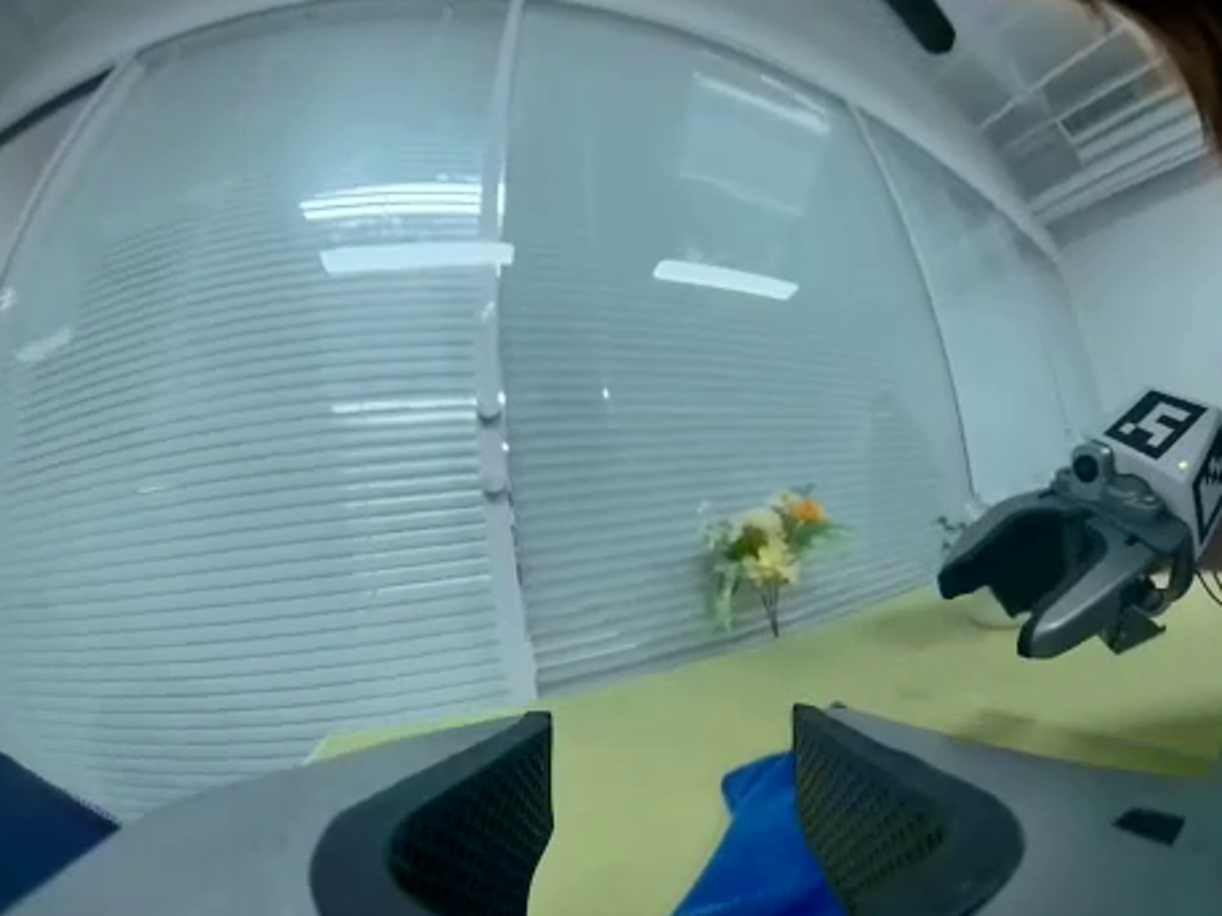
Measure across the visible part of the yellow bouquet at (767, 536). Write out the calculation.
Real size: about 21.0 cm
Endpoints: (719, 620), (795, 491)
Apparent size = sqrt((795 - 719)^2 + (620 - 491)^2) = 150 px
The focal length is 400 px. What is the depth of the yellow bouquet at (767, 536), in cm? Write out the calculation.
Depth = focal length * real size / apparent size = 400 * 21.0 / 150 = 56.0 cm
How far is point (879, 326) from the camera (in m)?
0.788
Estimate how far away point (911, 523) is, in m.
0.762
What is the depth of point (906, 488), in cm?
76.5
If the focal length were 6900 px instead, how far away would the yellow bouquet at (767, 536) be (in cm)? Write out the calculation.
Depth = focal length * real size / apparent size = 6900 * 21.0 / 150 = 966.0 cm
